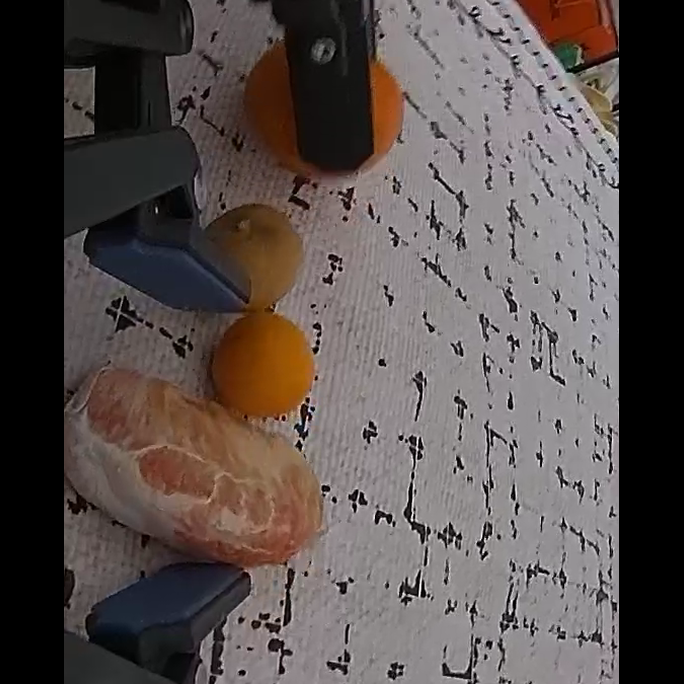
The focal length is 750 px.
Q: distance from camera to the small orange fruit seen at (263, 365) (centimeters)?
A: 17.1
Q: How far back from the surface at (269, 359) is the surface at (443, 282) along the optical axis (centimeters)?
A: 9.3
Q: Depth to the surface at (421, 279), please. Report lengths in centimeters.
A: 25.3
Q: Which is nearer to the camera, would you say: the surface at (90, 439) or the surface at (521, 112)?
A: surface at (90, 439)
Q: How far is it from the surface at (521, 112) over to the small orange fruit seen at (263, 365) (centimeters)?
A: 25.8
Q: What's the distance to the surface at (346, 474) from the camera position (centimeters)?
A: 20.4
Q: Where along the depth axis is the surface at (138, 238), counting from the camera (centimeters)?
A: 9.3
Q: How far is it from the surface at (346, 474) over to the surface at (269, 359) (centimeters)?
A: 4.9
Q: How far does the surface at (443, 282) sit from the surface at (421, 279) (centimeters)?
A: 1.5
